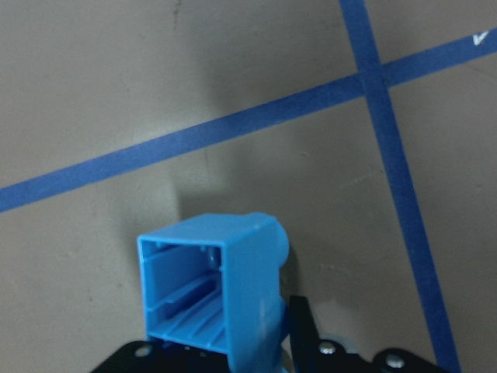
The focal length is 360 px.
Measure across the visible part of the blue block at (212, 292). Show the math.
Actual size ≈ 5.0 cm
Edge pixels: (143, 292), (279, 292)
Size in pixels = 279 − 143 = 136 px
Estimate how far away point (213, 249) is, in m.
0.15
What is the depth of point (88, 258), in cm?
16.1
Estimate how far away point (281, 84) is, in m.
0.15
